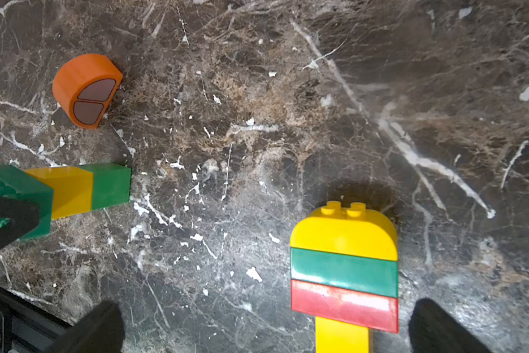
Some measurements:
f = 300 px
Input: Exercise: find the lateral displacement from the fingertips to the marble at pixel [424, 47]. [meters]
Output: Right 0.096 meters
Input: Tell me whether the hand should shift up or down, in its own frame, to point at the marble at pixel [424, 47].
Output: Up
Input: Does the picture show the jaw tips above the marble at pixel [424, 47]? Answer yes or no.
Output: No
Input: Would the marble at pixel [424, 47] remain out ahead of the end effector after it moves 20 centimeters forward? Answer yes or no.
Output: No
